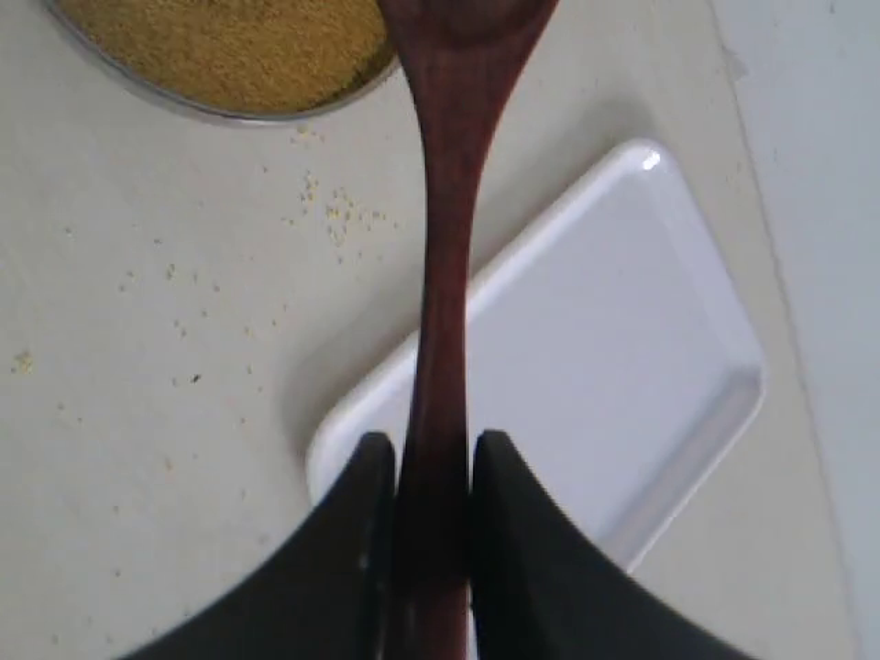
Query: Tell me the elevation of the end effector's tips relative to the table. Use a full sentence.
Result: The fingertips are 0.180 metres off the table.
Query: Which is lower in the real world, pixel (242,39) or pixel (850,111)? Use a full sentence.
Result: Of pixel (242,39) and pixel (850,111), pixel (242,39) is lower.
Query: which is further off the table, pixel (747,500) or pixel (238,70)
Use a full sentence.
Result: The one that's higher is pixel (238,70).
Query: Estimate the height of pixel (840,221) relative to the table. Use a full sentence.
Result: Pixel (840,221) is 0.049 metres above the table.
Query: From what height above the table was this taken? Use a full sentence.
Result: The camera is 0.282 metres above the table.
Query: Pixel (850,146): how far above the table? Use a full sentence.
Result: Pixel (850,146) is 0.064 metres above the table.
